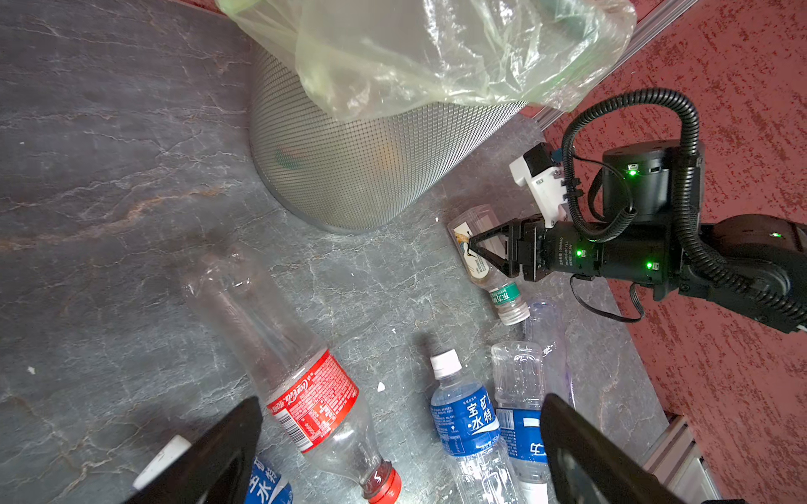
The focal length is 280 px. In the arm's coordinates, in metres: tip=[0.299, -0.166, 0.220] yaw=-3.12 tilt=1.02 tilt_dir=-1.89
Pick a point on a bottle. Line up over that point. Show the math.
Bottle: pixel (312, 397)
Going straight down, the gripper lands at: (299, 409)
Offset right in the image: about 0.007 m
Offset up in the image: about 0.008 m
Image right, in the arm's axes = (cos(yaw), sin(yaw)) = (cos(-3.12), sin(-3.12)) = (-1.000, -0.022)
Image up, in the arm's axes = (-sin(yaw), cos(yaw)) = (0.022, -1.000)
Move = offset right * image right + offset up * image up = 0.007 * (-1.000, -0.022) + 0.008 * (0.022, -1.000) = (-0.007, -0.008) m
Goal = tip + move = (0.299, -0.166) + (-0.007, -0.008) = (0.292, -0.174) m
Length of the move = sqrt((-0.007)^2 + (-0.008)^2) = 0.011 m
Lined up already (within 0.02 m)? 0.011 < 0.02, so yes
